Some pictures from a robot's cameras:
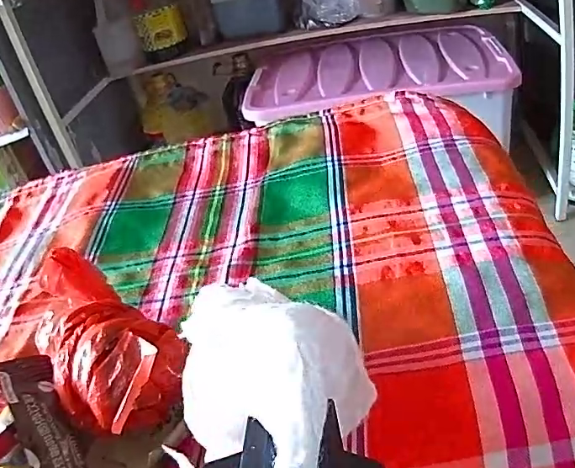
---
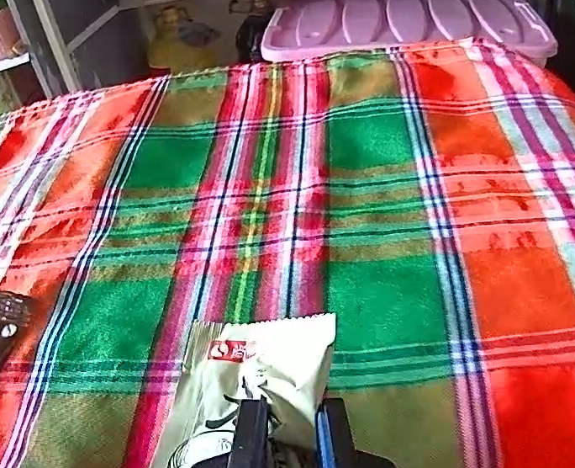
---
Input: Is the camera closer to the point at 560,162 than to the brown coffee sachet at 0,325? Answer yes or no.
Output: no
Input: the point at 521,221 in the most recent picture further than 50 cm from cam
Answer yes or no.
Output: no
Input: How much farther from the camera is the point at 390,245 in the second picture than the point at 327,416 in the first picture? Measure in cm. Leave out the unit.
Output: 10.0
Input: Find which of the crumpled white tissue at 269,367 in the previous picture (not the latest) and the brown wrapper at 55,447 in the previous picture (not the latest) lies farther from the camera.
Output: brown wrapper
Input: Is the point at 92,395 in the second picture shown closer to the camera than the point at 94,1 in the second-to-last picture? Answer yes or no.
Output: yes
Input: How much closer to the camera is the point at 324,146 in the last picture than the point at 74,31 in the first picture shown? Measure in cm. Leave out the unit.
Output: 82.9
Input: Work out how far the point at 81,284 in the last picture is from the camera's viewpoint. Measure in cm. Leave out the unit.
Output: 22.0
